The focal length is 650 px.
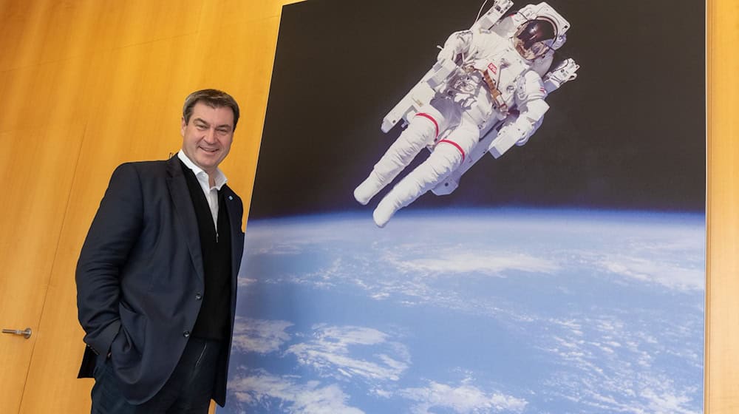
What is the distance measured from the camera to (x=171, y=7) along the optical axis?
3324 mm

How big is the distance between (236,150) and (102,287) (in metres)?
1.22

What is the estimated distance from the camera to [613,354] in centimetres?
185

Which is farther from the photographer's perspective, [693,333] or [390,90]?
[390,90]

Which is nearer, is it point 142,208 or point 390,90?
point 142,208

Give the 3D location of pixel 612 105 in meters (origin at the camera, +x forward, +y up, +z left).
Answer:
(2.06, 0.32, -0.77)

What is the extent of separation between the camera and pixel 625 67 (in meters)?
2.07

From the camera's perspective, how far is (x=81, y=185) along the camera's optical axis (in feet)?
10.4

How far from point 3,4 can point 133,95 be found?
4.74 ft

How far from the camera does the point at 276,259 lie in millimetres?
2535

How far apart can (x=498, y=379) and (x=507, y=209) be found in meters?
0.54

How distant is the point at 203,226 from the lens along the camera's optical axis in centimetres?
190

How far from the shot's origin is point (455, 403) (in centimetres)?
204

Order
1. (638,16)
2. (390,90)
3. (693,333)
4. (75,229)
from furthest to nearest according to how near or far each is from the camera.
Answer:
(75,229)
(390,90)
(638,16)
(693,333)

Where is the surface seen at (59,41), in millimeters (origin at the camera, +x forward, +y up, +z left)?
(3600, 917, 1721)

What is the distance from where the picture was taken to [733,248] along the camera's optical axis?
1.80 meters

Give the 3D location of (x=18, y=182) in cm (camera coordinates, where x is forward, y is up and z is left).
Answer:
(337, 12, 182)

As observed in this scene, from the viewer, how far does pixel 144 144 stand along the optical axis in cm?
306

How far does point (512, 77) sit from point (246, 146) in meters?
1.17

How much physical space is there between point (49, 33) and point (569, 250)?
3.15m

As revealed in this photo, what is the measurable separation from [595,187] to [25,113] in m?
3.01

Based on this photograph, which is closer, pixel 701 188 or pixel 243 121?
pixel 701 188

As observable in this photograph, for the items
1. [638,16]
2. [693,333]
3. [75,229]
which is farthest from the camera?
[75,229]
